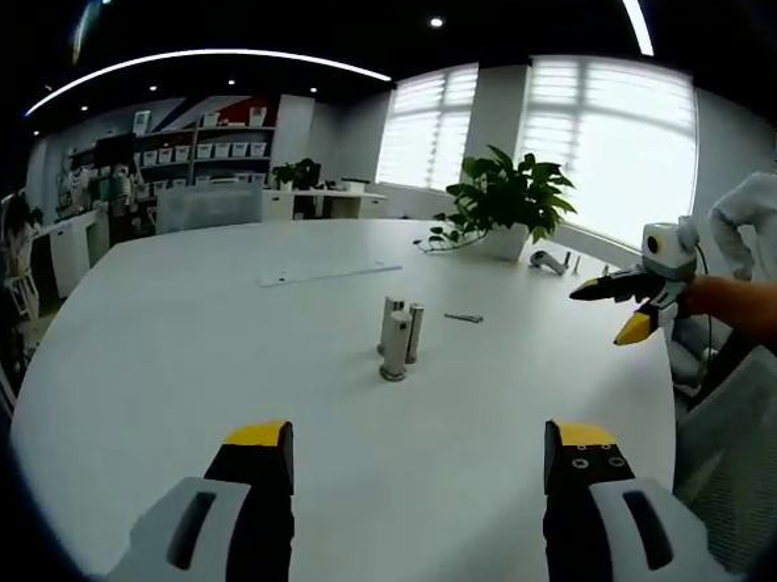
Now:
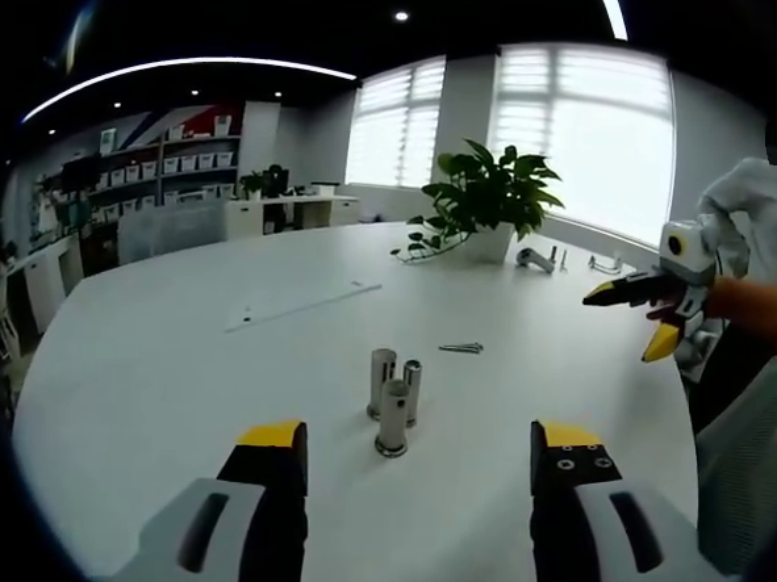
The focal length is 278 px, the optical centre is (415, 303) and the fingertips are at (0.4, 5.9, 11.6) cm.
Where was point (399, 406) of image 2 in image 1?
[401, 329]
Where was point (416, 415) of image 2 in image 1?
[416, 355]
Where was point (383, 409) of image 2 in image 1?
[387, 339]
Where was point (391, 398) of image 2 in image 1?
[396, 322]
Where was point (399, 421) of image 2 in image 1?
[400, 343]
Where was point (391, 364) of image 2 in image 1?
[400, 303]
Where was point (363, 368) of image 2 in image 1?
[377, 321]
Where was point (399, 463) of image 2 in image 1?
[397, 386]
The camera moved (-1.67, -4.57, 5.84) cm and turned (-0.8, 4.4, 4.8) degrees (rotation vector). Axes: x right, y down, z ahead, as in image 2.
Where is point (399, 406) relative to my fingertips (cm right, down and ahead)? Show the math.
In image 1: (401, 329)
Lens distortion: small
Without the rotation = (401, 329) rotated by (0.8, -4.4, -4.8) degrees = (382, 327)
Shift in y = 327 − 406 = -79 px
Pixels from centre = 327 − 303 = 24 px
Depth = (focal length × move down − pixels from centre × move ahead) / shift = (278 × (-4.57) − 24 × 5.84) / (-79) = (-1270.46 − 140.16) / (-79) = -1410.62 / (-79) = 17.9 cm
Right of the camera ≈ -1.1 cm
Down from the camera ≈ 7.0 cm
Offset = (right, down, depth) − fingertips = (-1.1, 7.0, 17.9) − (0.4, 5.9, 11.6) = (-1.5, 1.1, 6.3) cm
Would closing now pinch that exact spot? no
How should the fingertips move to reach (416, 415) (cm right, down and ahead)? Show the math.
In image 1: (416, 355)
Lens distortion: too large to triangulate
Depth ≈ 22.5 cm
Right of the camera ≈ 0.1 cm
Down from the camera ≈ 9.7 cm
Offset = (right, down, depth) − fingertips = (0.1, 9.7, 22.5) − (0.4, 5.9, 11.6) = (-0.3, 3.8, 10.9) cm
Would closing now pinch that exact spot? no
